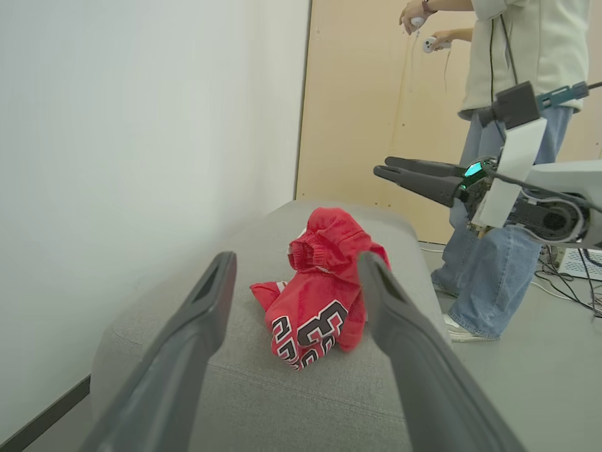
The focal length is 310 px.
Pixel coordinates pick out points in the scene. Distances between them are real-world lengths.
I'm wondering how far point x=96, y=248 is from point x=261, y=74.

104.4 cm

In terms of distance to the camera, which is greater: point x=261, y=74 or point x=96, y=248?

point x=261, y=74

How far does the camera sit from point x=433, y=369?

7.4 cm

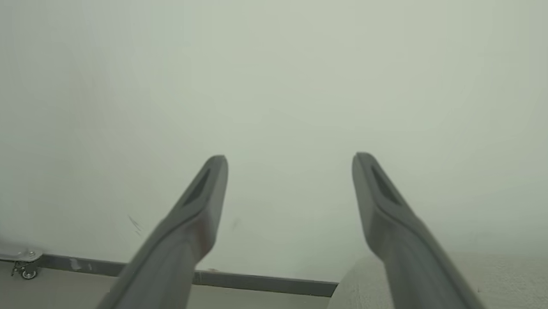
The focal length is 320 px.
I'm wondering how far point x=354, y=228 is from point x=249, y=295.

35.4 cm

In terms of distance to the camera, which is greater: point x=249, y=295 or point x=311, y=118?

point x=249, y=295

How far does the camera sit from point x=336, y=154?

70.4 cm

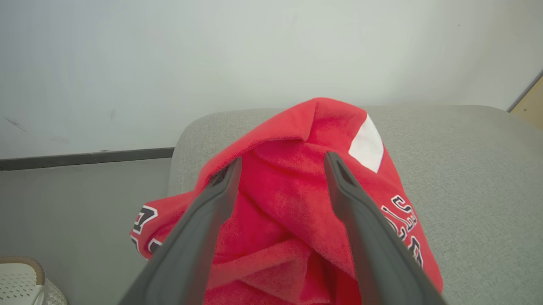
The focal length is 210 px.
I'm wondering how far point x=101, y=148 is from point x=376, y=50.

98.5 cm

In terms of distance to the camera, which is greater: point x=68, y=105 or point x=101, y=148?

point x=101, y=148

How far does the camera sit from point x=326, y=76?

70.4 cm

